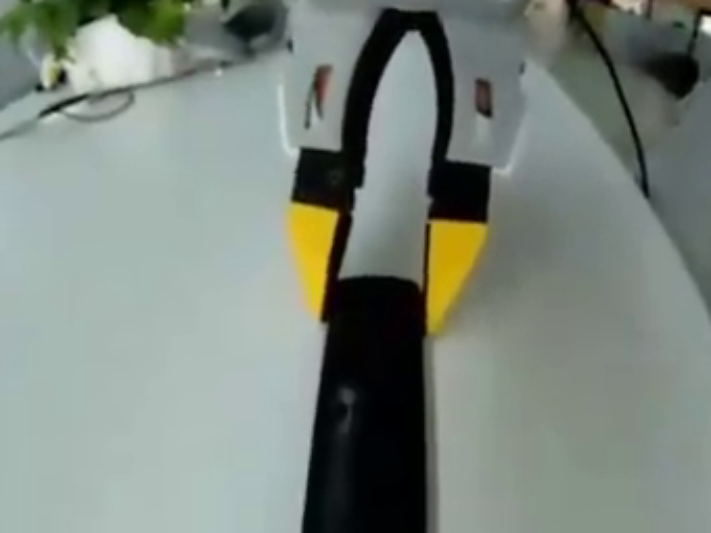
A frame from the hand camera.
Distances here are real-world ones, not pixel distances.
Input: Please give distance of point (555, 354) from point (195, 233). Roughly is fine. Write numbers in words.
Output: twenty-one centimetres
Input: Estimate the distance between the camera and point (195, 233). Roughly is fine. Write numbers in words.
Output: twenty-five centimetres
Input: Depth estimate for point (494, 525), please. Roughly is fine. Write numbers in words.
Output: twelve centimetres
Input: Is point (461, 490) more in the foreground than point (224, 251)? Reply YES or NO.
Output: YES
